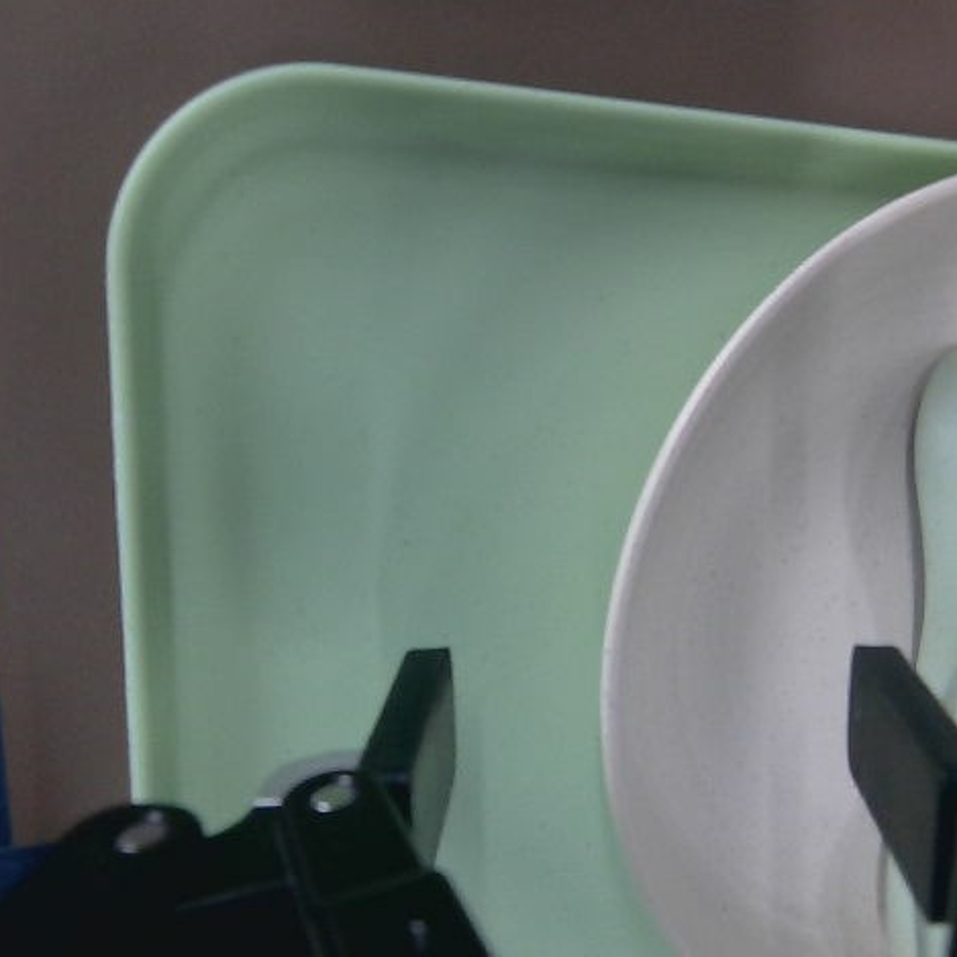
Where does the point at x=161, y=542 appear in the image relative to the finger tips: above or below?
Above.
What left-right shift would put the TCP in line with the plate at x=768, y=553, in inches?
Right by 1.2 in.
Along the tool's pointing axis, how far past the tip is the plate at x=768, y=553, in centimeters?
6.4 cm.
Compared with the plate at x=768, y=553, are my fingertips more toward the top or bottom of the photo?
Bottom.
